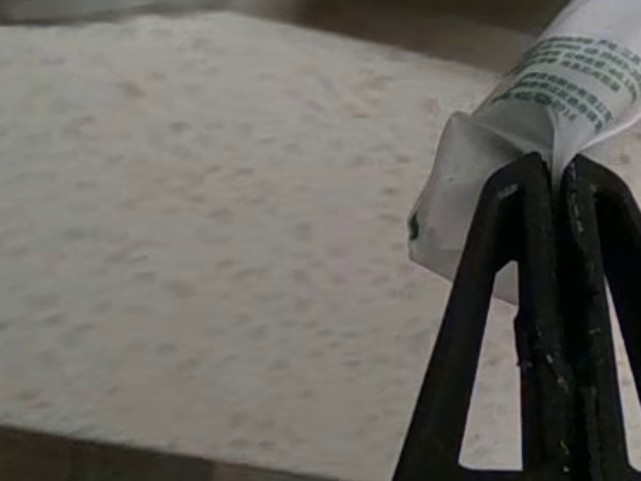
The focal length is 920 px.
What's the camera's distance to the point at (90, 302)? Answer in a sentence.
The point at (90, 302) sits about 26.4 centimetres away.

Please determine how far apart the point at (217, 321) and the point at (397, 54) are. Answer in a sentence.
That's roughly 8.8 centimetres.

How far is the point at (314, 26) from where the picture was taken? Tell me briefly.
Looks like 25.3 centimetres.

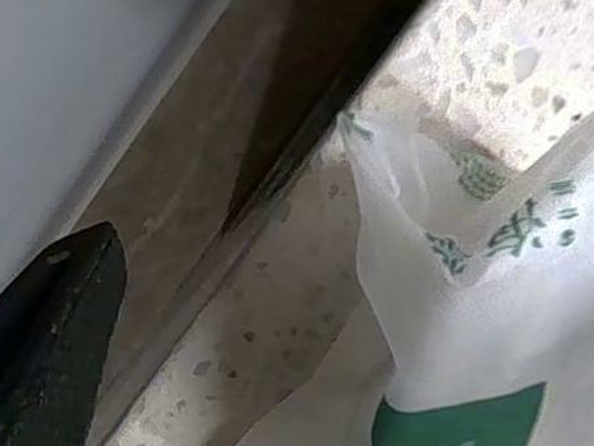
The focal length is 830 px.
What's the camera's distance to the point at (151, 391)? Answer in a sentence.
The point at (151, 391) sits about 15.9 centimetres away.

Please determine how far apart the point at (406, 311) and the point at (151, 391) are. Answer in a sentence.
That's roughly 6.6 centimetres.

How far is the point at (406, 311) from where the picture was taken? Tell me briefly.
Looks like 11.3 centimetres.

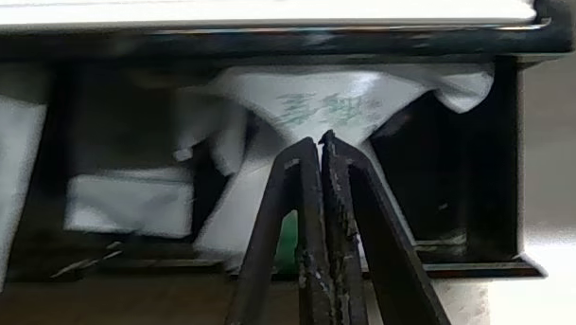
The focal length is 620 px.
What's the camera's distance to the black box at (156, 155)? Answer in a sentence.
The black box at (156, 155) sits about 20.1 centimetres away.

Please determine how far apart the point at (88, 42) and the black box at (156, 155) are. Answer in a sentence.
That's roughly 5.5 centimetres.

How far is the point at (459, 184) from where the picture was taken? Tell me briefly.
Looks like 20.6 centimetres.

